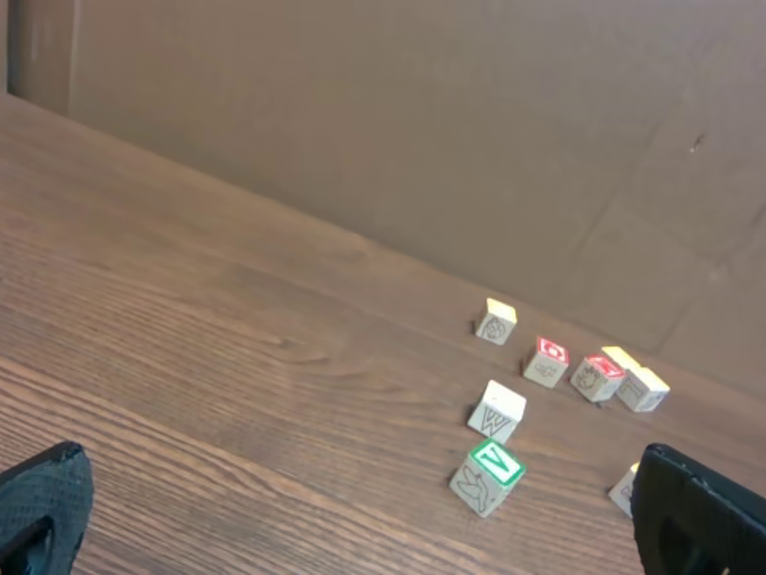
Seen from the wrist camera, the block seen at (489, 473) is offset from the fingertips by 0.081 m right.
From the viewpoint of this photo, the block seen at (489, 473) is 0.311 m away.
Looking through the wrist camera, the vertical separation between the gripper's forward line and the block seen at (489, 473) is 0.165 m down.
